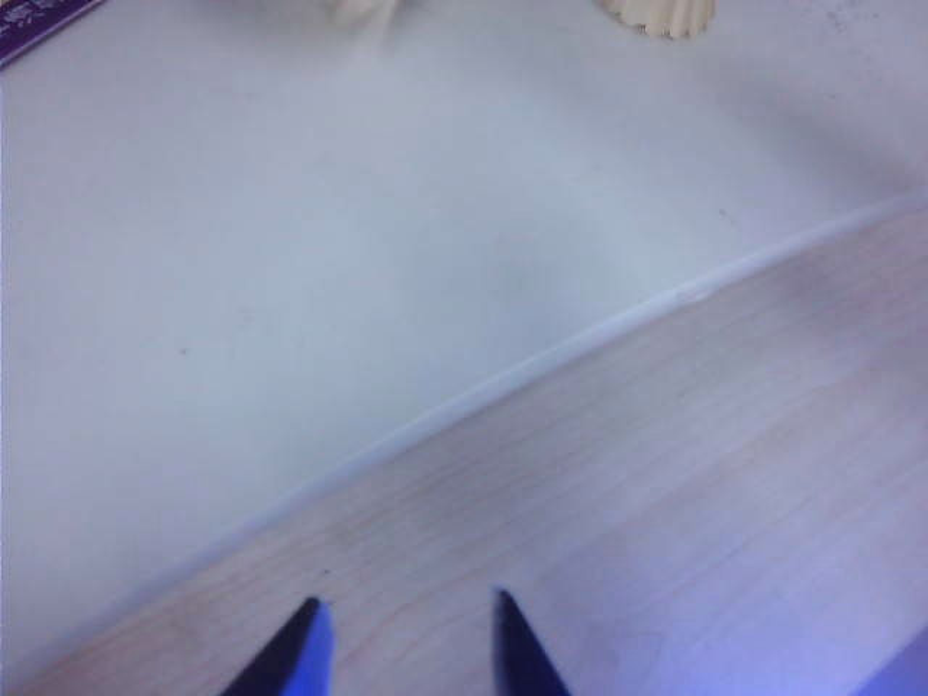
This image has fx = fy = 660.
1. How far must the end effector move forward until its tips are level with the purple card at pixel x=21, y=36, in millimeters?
About 213 mm, forward only.
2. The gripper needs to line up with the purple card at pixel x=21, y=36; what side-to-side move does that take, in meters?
Around 0.169 m left.
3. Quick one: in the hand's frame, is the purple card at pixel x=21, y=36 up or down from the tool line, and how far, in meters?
Move 0.063 m up.
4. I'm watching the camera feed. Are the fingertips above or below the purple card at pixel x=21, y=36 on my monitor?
The fingertips appear below the purple card at pixel x=21, y=36 in the picture.
